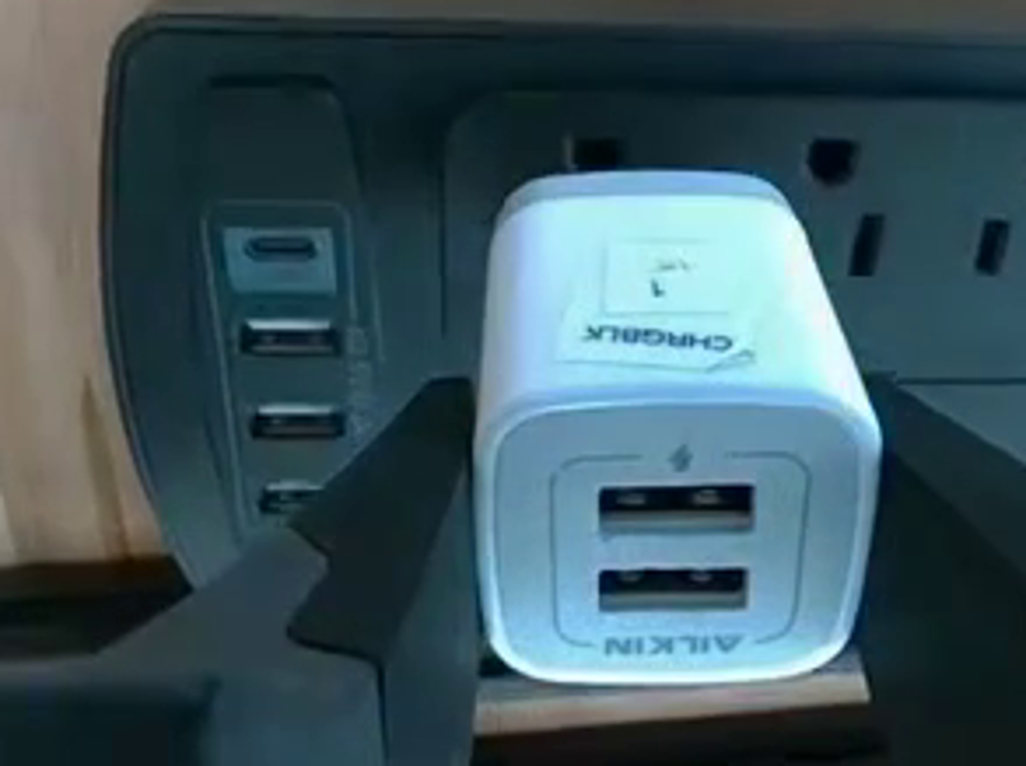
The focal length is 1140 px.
**Tell me the width of the white USB plug in the real world.
A) 0.3 centimeters B) 0.6 centimeters C) 1.4 centimeters D) 3.0 centimeters**
D)

**The white USB plug is how far from the camera?
A) 8.3 centimeters B) 5.4 centimeters C) 3.5 centimeters D) 2.3 centimeters**
A)

**Give me a length estimate for the white USB plug.
A) 2.1 centimeters B) 9.8 centimeters C) 21.4 centimeters D) 4.5 centimeters**
D)

